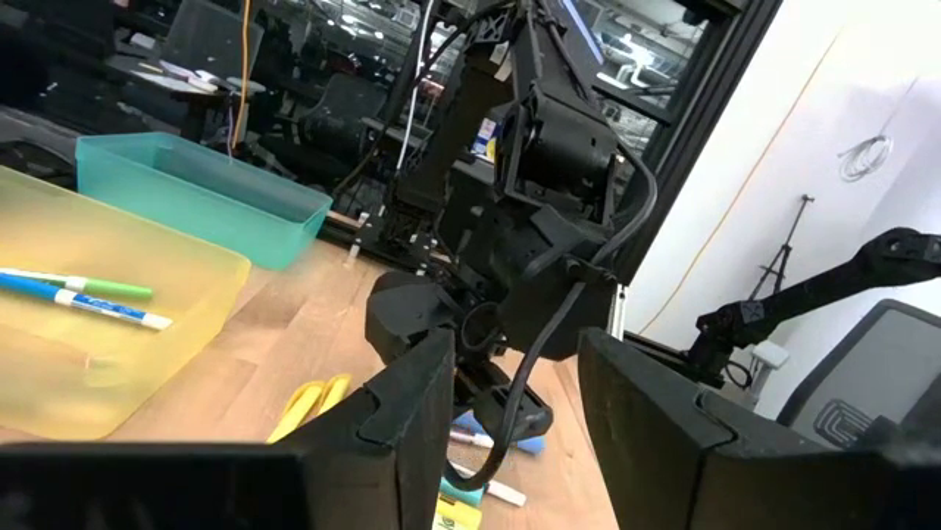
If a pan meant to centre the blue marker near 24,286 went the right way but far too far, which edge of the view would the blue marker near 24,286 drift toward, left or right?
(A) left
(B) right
(B) right

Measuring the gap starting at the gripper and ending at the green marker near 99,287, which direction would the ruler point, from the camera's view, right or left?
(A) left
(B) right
(A) left

